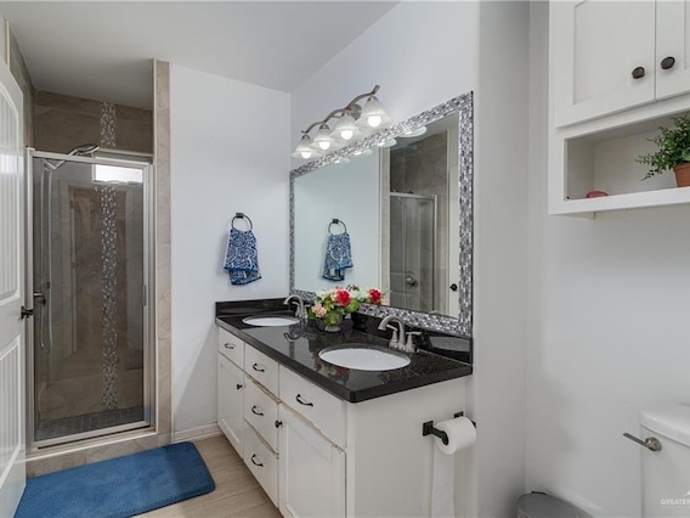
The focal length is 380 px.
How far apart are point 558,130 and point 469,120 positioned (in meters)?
0.33

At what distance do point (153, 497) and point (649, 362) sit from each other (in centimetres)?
227

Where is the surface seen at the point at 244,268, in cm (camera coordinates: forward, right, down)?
(262, -70, 6)

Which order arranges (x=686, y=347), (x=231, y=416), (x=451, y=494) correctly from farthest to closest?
(x=231, y=416), (x=451, y=494), (x=686, y=347)

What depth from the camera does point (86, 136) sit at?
3.06 m

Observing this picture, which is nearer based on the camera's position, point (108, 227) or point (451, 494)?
point (451, 494)

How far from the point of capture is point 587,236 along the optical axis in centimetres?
146

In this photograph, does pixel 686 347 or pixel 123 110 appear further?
pixel 123 110

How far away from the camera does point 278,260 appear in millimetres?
2880

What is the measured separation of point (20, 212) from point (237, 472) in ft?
5.84

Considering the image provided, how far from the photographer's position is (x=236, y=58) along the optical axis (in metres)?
2.41

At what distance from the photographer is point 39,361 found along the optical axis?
2406 millimetres

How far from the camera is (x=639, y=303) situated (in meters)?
1.32

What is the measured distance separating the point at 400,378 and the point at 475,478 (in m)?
0.58

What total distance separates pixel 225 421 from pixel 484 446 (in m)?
1.63

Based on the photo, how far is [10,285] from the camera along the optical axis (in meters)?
1.68

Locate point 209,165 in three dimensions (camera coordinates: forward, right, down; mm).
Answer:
(2612, -939, -642)

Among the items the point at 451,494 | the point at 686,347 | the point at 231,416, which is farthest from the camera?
the point at 231,416

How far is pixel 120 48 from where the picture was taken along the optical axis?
228cm

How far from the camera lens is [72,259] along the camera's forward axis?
2.49 metres

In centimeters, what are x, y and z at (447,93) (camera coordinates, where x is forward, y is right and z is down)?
(163, 44, -71)

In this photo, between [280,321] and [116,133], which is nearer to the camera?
[280,321]

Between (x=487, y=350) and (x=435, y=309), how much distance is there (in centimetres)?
29
